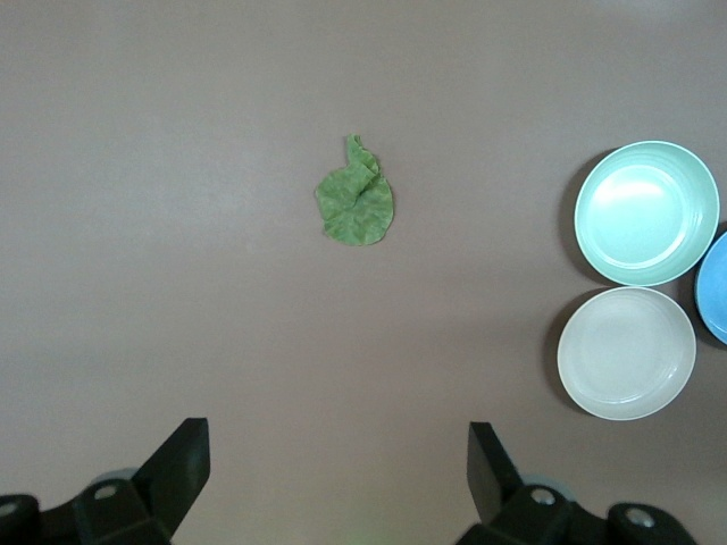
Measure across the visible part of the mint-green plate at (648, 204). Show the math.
Actual size: about 19.7 cm
Edges: (646, 141), (646, 285)
Apparent size = 285 - 141 = 144 px
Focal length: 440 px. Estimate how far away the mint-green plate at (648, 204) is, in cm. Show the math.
Distance = focal length * actual size / apparent size = 440 * 19.7 / 144 = 60.2 cm
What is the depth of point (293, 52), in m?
0.594
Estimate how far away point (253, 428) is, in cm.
66.1
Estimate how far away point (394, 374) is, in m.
0.650
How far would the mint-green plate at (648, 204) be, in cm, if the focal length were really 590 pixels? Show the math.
Distance = focal length * actual size / apparent size = 590 * 19.7 / 144 = 80.7 cm
